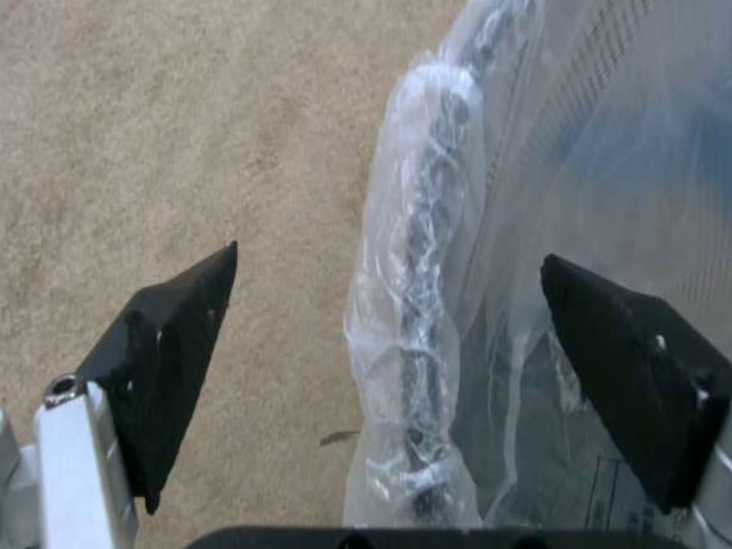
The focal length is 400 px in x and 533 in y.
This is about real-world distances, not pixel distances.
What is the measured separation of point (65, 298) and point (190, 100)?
188mm

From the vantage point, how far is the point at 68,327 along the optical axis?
350 millimetres

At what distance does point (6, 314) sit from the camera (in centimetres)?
35.6

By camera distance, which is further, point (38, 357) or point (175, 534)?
point (38, 357)

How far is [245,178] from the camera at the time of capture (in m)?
0.382

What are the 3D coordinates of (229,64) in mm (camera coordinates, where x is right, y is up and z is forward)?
(-145, 169, 419)

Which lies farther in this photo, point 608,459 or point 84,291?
point 84,291

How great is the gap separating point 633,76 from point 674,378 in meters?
0.112

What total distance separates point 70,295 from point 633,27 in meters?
0.434

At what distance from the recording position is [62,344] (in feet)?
1.134

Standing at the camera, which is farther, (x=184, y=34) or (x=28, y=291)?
(x=184, y=34)

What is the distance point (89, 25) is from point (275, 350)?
0.376m

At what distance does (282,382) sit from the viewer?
329 mm

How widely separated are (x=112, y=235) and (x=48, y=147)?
0.117 meters

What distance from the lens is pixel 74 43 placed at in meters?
0.441

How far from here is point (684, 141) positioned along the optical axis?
0.171m

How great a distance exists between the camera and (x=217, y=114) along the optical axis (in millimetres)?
403

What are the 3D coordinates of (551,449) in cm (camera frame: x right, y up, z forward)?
(14.1, -10.0, 30.1)

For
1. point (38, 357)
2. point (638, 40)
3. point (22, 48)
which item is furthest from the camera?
point (22, 48)

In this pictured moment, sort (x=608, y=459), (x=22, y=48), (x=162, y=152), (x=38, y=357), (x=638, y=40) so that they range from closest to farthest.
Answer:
(x=638, y=40), (x=608, y=459), (x=38, y=357), (x=162, y=152), (x=22, y=48)

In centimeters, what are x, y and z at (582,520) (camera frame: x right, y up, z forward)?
(15.7, -13.4, 28.6)

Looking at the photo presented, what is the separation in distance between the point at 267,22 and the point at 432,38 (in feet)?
0.590

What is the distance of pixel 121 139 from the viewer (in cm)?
40.2
